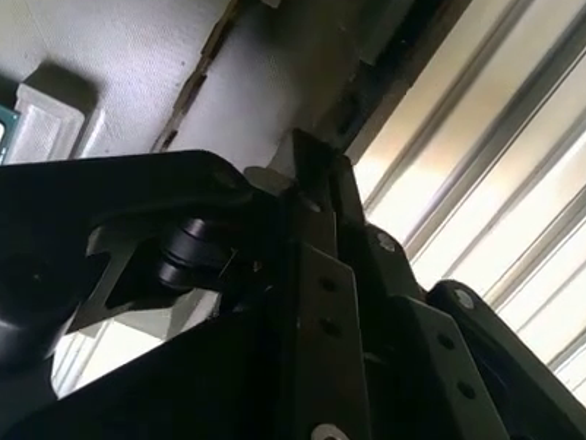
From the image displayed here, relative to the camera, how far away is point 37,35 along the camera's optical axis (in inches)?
5.69

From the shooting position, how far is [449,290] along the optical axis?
117 millimetres

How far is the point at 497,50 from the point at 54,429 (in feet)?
0.469

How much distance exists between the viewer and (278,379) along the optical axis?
0.070 meters

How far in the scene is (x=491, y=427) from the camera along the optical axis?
0.255 ft

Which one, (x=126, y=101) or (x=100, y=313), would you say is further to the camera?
(x=126, y=101)

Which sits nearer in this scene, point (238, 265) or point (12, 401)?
point (12, 401)

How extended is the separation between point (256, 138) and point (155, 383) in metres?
0.099

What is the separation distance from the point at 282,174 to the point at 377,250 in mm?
31

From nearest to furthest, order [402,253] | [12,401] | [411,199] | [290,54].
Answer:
[12,401]
[402,253]
[290,54]
[411,199]

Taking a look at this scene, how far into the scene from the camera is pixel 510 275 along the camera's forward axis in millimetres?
199

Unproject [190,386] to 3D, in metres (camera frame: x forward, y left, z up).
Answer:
(0.074, 0.013, -0.021)

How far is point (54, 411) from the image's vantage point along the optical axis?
0.063 meters

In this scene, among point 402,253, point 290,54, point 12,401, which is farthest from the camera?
point 290,54

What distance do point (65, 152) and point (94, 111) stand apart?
1.4 centimetres

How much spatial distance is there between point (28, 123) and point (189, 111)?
4.1 cm

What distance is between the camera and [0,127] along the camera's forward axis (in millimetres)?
146

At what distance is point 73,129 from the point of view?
0.150 meters

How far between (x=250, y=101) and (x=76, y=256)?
0.086 metres

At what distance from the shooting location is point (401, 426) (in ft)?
0.267

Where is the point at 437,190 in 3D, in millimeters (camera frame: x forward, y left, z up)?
(180, -45, 9)

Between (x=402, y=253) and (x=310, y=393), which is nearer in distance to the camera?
(x=310, y=393)

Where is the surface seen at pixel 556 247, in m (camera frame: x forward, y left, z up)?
(0.193, -0.087, -0.009)
